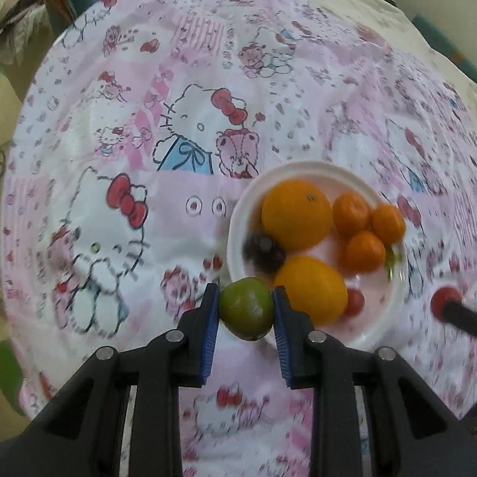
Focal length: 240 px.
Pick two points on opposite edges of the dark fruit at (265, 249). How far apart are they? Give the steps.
Real size: about 2.7 cm
Edge pixels: (254, 265), (273, 239)
Size in pixels = sqrt((273 - 254)^2 + (265 - 239)^2) = 32 px
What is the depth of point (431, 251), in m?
0.25
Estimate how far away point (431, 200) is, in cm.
27.4
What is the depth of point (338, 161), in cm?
25.6
